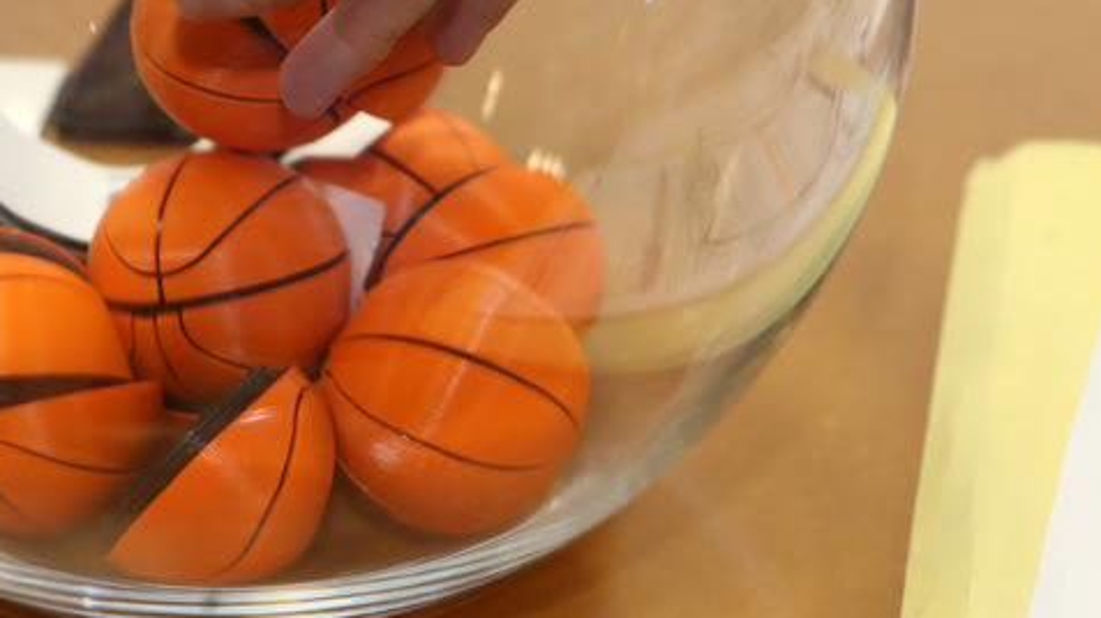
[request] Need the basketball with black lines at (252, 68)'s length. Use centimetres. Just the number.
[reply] 6.6
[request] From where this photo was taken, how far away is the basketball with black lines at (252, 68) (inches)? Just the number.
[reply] 26.4
